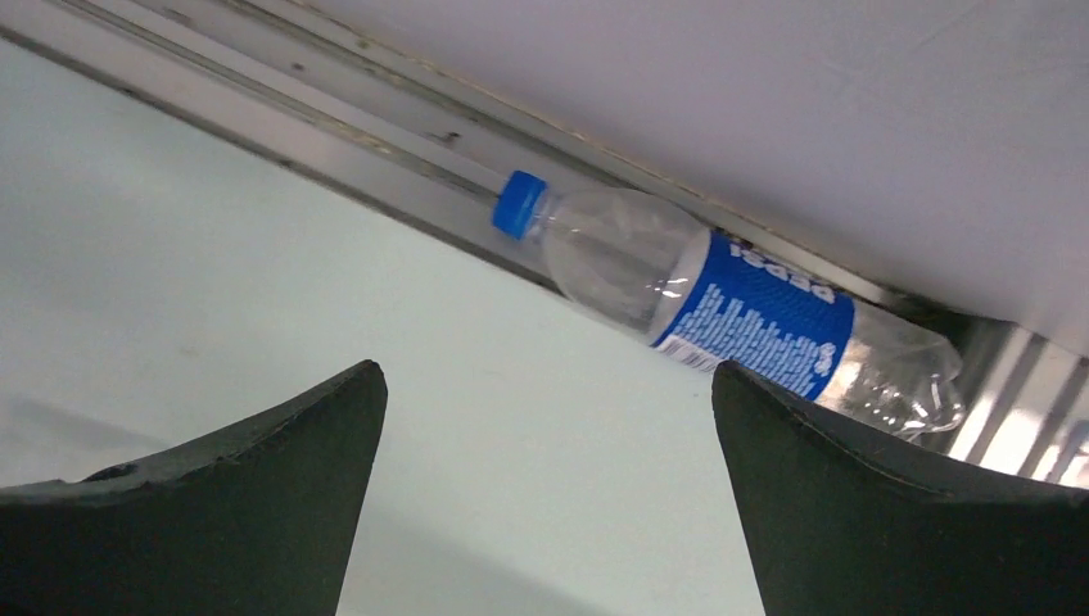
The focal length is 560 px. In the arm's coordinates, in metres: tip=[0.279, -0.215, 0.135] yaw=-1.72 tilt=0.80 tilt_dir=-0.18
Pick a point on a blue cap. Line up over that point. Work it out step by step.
Blue cap: at (511, 217)
Spot straight below the gripper: (543, 322)
Offset right in the picture ≈ -0.015 m
Offset up in the picture ≈ 0.051 m
Picture right, in the arm's axes = (cos(yaw), sin(yaw)) = (cos(-1.72), sin(-1.72)) = (-0.149, -0.989)
Picture up, in the arm's axes = (-sin(yaw), cos(yaw)) = (0.989, -0.149)
Move = offset right * picture right + offset up * picture up = -0.015 * (-0.149, -0.989) + 0.051 * (0.989, -0.149) = (0.053, 0.007) m
Target = tip + move = (0.279, -0.215) + (0.053, 0.007) = (0.332, -0.208) m
Distance to move = sqrt(0.053^2 + 0.007^2) = 0.053 m
Already lined up (within 0.02 m)? 0.053 >= 0.02, so no
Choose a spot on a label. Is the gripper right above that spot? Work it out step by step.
Label: at (762, 317)
Spot straight below the gripper: (543, 322)
Offset right in the picture ≈ 0.097 m
Offset up in the picture ≈ 0.006 m
Picture right, in the arm's axes = (cos(yaw), sin(yaw)) = (cos(-1.72), sin(-1.72)) = (-0.149, -0.989)
Picture up, in the arm's axes = (-sin(yaw), cos(yaw)) = (0.989, -0.149)
Move = offset right * picture right + offset up * picture up = 0.097 * (-0.149, -0.989) + 0.006 * (0.989, -0.149) = (-0.009, -0.097) m
Target = tip + move = (0.279, -0.215) + (-0.009, -0.097) = (0.270, -0.312) m
Distance to move = sqrt((-0.009)^2 + (-0.097)^2) = 0.097 m
Lined up (within 0.02 m)? 0.097 >= 0.02, so no
